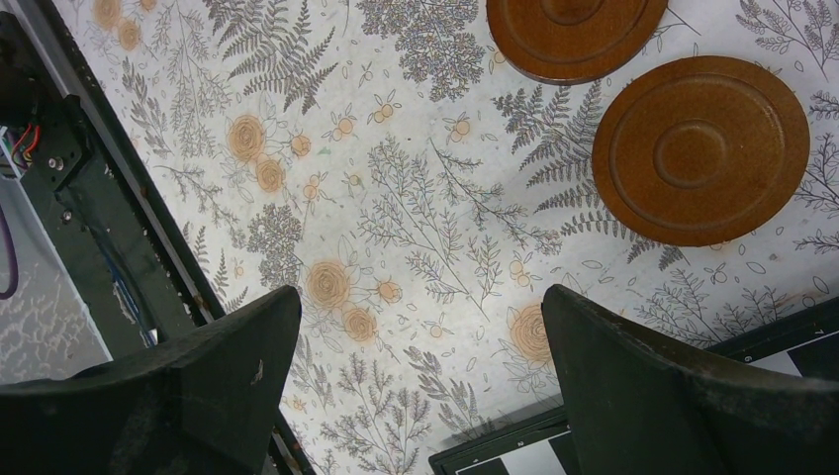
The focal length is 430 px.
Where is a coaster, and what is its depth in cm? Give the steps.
Location: (700, 153)
Opposite edges: (701, 56), (701, 245)
Apparent size = 245 - 56 = 189 px
Actual size: about 10.8 cm
Depth = focal length * actual size / apparent size = 430 * 10.8 / 189 = 24.6 cm
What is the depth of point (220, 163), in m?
0.381
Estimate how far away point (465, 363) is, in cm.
31.5
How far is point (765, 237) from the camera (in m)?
0.247
